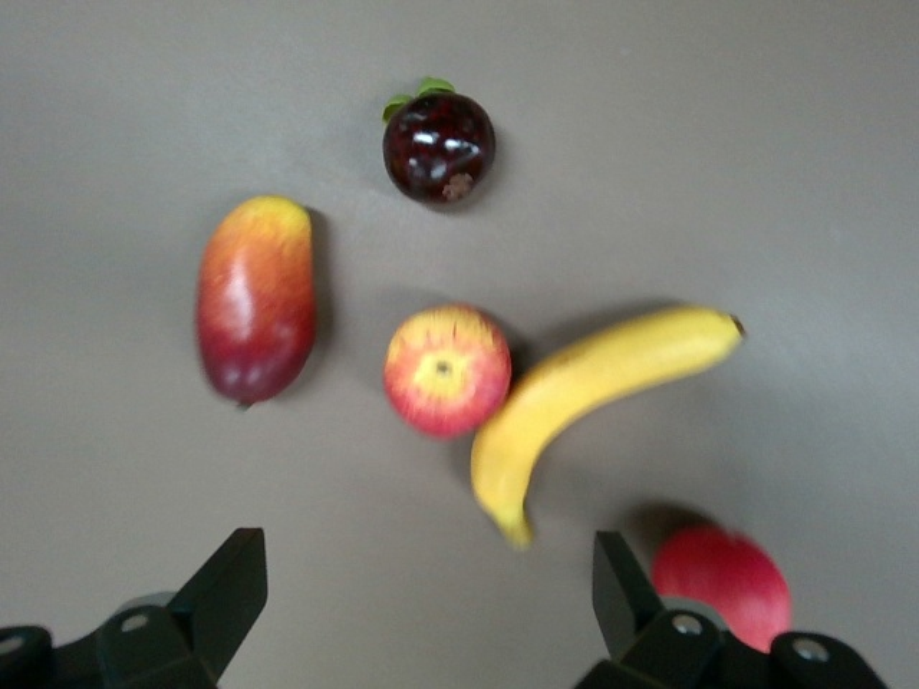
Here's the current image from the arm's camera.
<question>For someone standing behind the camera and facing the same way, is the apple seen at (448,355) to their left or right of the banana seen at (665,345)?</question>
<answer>Left</answer>
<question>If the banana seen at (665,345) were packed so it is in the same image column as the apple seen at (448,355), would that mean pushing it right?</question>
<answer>No</answer>
